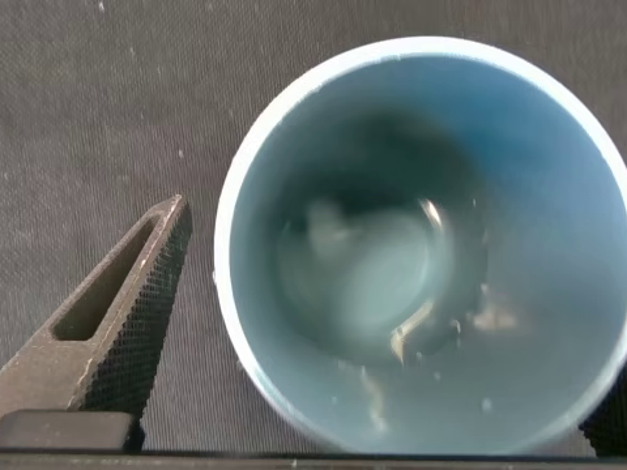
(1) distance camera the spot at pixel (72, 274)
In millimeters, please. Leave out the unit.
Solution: 165
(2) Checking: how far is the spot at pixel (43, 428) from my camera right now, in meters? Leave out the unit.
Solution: 0.061
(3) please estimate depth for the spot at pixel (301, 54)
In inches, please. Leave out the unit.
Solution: 6.6
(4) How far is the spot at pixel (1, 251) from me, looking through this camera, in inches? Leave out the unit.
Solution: 6.5
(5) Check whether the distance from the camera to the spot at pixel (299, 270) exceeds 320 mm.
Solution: No
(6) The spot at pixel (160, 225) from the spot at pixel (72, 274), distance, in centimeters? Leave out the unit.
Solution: 8.4
